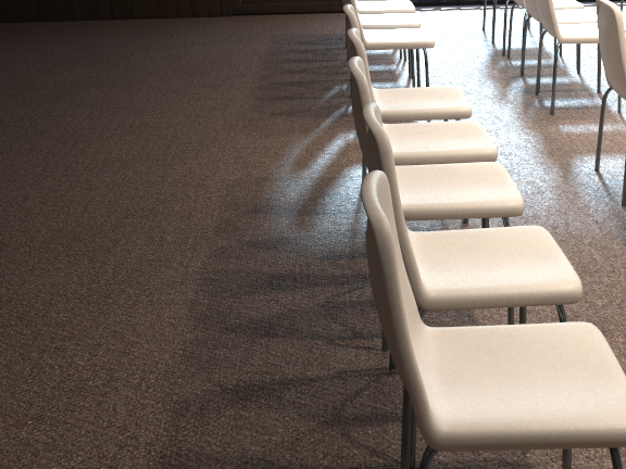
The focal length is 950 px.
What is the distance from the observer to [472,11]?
368 inches

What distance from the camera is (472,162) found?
3495 millimetres

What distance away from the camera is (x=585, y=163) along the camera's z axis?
15.6 ft

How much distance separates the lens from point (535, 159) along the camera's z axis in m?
4.87

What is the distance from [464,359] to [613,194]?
248 cm

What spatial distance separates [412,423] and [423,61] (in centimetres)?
509

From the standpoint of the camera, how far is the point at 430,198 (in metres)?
3.08

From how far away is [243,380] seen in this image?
118 inches

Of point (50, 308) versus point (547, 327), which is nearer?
point (547, 327)

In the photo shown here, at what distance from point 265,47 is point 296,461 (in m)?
5.78

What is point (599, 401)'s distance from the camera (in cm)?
193

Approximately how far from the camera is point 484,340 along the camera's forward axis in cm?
218

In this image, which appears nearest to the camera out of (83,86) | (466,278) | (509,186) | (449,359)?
(449,359)

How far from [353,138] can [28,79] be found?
2949 millimetres

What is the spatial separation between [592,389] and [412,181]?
1383mm

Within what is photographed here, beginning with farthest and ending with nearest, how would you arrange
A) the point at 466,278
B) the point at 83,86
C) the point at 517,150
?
the point at 83,86 > the point at 517,150 > the point at 466,278

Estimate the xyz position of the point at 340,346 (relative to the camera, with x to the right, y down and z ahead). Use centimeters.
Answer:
(9, 36, 316)

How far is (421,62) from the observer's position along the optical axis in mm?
7173

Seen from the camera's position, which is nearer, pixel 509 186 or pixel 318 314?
pixel 509 186

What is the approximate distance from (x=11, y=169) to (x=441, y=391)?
11.9 ft

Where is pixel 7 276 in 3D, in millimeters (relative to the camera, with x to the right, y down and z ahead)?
(-1171, 152, 3830)

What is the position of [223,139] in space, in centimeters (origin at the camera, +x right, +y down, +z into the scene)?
(-51, -54, 545)

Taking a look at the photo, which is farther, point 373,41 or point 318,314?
point 373,41
